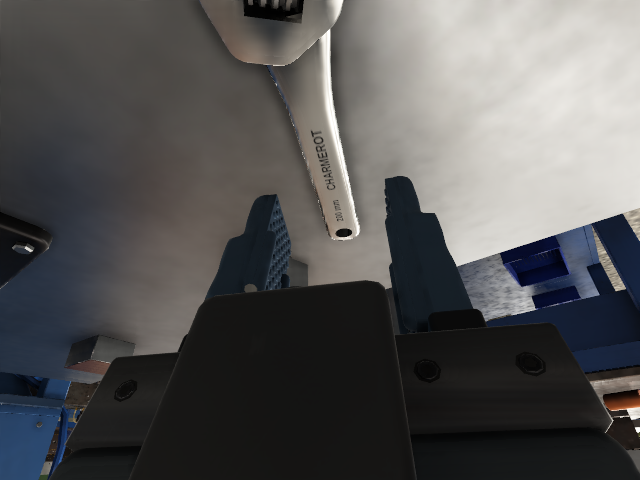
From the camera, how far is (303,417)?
40 mm

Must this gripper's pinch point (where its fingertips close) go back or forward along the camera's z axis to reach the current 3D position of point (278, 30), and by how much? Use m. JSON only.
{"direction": "back", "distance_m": 0.032}

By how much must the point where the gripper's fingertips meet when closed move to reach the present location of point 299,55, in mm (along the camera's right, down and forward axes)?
(-14, -58, -23)

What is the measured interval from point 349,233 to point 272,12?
5.94 inches

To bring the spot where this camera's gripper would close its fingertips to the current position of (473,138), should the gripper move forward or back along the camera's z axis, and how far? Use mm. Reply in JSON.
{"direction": "forward", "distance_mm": 31}

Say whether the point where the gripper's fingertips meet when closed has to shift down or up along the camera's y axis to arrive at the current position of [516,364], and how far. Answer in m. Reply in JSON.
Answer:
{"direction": "down", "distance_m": 0.034}

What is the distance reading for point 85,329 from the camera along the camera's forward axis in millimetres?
415

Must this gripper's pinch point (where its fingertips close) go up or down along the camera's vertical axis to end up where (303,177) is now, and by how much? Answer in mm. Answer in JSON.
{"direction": "up", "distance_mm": 25}

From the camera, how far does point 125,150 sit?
18.9 centimetres

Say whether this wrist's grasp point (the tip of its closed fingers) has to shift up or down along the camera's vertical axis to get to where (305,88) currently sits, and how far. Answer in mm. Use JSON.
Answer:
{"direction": "up", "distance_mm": 52}

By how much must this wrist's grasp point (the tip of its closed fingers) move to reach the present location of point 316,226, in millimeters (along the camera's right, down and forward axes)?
(-9, 2, 95)

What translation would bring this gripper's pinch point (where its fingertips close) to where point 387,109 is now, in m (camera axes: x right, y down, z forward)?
(0.026, -0.051, 0.015)

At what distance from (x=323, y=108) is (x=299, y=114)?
0.037ft

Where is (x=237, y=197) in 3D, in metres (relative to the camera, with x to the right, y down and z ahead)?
(-0.052, -0.027, 0.224)

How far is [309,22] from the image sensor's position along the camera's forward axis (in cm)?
12.4

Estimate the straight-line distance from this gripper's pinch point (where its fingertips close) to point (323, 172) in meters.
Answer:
0.044

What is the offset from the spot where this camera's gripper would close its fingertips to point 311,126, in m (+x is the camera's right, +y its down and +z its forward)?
(-0.010, -0.041, 0.009)

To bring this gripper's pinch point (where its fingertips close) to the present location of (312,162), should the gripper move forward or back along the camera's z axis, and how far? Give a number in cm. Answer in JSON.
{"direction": "forward", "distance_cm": 2.9}

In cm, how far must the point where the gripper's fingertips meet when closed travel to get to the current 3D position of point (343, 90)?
5.7

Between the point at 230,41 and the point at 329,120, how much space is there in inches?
2.12
